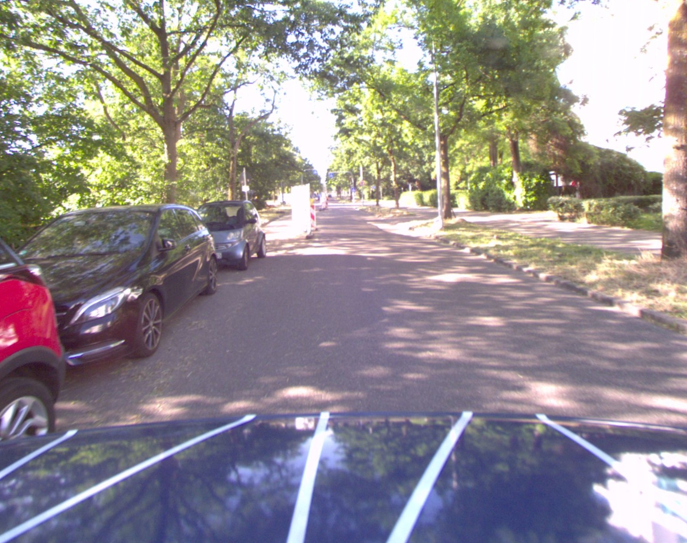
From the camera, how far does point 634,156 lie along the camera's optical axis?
13251mm

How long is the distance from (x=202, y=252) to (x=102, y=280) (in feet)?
7.86

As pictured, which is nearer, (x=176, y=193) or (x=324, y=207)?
(x=176, y=193)

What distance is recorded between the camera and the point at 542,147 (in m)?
23.8

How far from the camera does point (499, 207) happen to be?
25.1 meters

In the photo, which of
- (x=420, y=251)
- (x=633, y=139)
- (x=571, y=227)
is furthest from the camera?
(x=571, y=227)

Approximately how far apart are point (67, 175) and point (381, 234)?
11.7 metres

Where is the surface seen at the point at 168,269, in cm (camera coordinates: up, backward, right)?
(4, -493, -207)

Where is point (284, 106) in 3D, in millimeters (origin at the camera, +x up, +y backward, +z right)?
(10801, -26161, -3902)

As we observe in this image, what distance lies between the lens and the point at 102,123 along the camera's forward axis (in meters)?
21.7

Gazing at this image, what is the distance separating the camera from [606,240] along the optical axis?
1290 cm

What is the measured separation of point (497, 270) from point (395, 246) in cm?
464

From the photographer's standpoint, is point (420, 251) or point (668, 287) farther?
point (420, 251)

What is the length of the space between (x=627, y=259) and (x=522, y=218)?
12.5 metres

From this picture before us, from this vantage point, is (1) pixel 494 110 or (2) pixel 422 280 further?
(1) pixel 494 110

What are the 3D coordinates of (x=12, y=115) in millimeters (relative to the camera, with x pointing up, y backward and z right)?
(3596, -9013, -7710)

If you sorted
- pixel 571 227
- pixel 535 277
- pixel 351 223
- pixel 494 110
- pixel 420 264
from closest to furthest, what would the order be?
pixel 535 277 → pixel 420 264 → pixel 571 227 → pixel 494 110 → pixel 351 223

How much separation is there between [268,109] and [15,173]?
21.9m

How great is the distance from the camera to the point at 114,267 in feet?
14.4

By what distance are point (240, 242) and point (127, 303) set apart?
499cm

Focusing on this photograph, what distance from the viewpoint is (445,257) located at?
11.5 m

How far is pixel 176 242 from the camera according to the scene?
5580mm

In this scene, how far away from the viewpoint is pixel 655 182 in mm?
23035
